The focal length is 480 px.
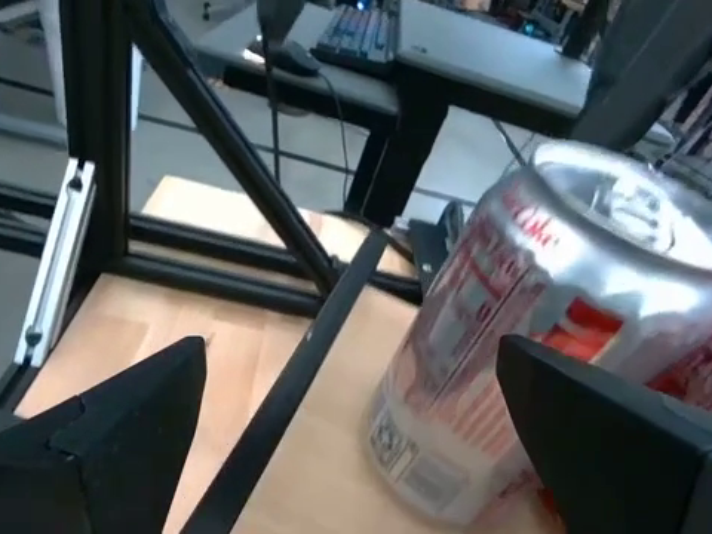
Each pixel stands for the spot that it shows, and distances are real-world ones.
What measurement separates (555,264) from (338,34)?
0.888m

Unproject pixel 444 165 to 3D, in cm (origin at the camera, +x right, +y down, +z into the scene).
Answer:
(49.1, -57.4, 276.6)

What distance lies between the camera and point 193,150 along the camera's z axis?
2171mm

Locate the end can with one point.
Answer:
(509, 327)

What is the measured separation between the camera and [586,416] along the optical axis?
8.1 cm

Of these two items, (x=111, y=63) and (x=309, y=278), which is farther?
(x=309, y=278)

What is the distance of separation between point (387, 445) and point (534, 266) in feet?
0.301

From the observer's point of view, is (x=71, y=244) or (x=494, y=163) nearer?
(x=71, y=244)

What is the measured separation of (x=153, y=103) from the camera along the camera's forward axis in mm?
2410

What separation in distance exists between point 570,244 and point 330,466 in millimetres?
116

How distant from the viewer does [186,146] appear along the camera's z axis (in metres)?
2.188

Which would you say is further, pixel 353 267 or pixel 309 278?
pixel 309 278

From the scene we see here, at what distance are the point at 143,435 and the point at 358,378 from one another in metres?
0.147

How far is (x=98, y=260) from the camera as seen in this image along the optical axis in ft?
1.273

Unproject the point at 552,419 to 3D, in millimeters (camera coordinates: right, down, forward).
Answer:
(36, 28, 90)

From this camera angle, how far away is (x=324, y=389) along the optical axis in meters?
0.203

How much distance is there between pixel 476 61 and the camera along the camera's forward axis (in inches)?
31.53

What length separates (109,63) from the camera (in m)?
0.299
